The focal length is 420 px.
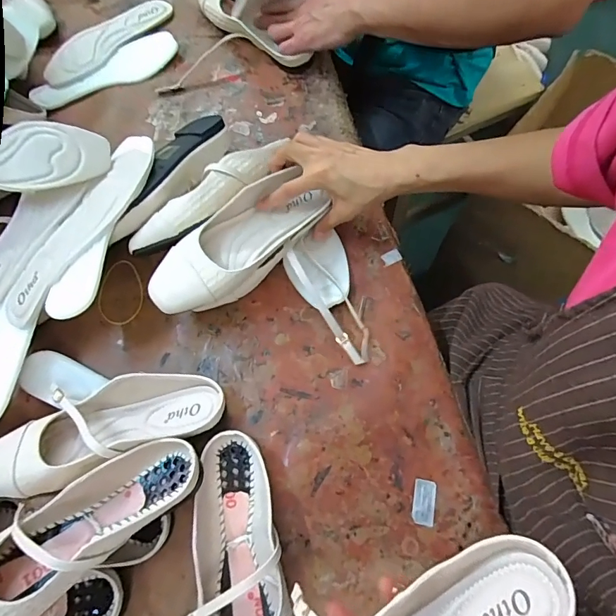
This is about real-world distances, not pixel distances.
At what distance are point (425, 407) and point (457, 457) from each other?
0.182 ft

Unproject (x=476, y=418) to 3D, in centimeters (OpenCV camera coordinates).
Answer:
(16.7, 10.9, 41.7)

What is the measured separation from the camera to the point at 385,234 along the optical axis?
1.692ft

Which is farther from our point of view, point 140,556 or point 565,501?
point 140,556

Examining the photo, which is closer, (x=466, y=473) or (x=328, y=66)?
(x=466, y=473)

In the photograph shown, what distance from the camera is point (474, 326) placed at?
48.4 cm

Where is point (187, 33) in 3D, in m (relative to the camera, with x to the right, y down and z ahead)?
(-0.193, -0.440, 0.676)

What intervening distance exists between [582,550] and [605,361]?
17.4 centimetres

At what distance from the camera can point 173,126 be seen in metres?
0.607

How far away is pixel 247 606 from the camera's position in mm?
384

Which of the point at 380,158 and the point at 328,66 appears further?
the point at 328,66

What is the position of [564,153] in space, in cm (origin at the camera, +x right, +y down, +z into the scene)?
(17.2, -10.4, 28.4)

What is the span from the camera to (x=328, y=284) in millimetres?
488

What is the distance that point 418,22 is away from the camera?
1.608 ft

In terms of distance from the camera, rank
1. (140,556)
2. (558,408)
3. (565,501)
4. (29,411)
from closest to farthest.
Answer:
(558,408), (565,501), (140,556), (29,411)

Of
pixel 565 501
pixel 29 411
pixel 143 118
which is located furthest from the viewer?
pixel 143 118

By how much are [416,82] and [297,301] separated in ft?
1.490

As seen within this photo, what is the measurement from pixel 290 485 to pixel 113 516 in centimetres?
16.3

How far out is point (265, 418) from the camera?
449 mm

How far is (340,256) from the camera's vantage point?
1.666ft

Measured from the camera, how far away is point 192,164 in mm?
513

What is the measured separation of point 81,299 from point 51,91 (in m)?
0.412

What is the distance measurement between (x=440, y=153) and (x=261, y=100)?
31.7 centimetres
